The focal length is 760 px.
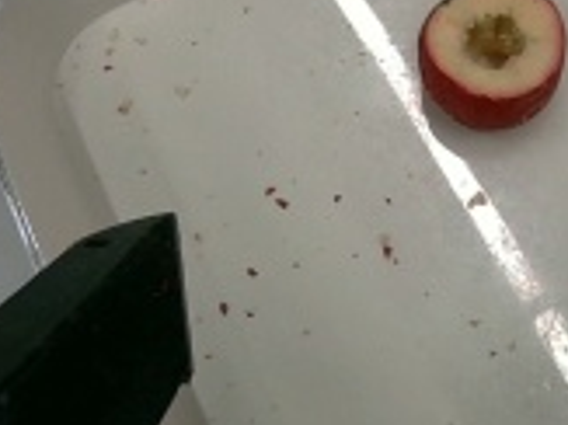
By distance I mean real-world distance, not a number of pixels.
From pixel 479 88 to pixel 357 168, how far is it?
3.3 cm

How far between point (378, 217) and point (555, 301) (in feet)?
0.130

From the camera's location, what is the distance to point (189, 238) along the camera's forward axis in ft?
0.533

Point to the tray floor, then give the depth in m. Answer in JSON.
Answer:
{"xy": [395, 353], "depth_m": 0.147}

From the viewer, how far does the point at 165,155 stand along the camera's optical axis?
16.8 cm

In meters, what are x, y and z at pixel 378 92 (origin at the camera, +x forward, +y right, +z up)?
(0.162, 0.021, 0.026)

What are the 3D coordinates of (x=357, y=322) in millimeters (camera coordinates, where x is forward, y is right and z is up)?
(150, 15, -22)

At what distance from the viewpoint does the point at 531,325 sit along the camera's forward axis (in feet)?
0.468

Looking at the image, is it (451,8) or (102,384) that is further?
(451,8)

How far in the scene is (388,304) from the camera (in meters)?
0.150

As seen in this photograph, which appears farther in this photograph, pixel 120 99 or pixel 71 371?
pixel 120 99

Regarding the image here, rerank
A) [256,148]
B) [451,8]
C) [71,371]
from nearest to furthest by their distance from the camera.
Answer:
[71,371], [451,8], [256,148]

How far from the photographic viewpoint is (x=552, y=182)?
0.489 feet

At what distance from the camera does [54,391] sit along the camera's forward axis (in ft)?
0.232

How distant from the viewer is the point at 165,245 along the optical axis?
0.303ft

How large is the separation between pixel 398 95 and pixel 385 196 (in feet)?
0.075

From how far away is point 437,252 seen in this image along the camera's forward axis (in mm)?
150

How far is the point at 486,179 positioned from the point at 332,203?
32 millimetres
